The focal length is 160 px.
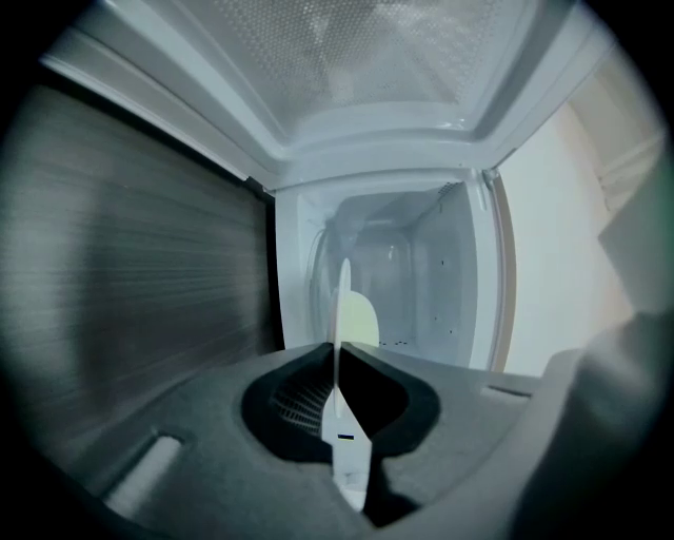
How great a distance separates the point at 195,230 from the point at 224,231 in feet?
0.09

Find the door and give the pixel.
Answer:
[358, 69]

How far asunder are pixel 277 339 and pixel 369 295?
0.28 meters

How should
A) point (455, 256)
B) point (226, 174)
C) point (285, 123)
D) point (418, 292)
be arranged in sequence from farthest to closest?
1. point (418, 292)
2. point (455, 256)
3. point (226, 174)
4. point (285, 123)

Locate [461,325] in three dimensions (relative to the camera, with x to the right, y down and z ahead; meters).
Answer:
(0.145, 0.066, 0.151)

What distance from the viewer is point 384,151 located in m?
0.11

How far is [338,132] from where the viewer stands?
0.298 ft

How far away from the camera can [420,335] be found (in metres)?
0.34

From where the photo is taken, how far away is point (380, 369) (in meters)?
0.07

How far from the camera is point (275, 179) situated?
134mm

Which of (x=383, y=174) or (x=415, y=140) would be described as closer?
(x=415, y=140)

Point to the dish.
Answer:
[340, 315]

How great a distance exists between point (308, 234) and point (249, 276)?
78 mm

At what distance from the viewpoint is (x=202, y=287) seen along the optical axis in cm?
9.4

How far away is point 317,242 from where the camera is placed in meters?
0.20

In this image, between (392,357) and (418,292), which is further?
(418,292)

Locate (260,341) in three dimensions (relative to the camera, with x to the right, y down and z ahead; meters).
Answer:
(-0.079, 0.076, 0.148)

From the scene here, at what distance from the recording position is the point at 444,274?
0.736 ft
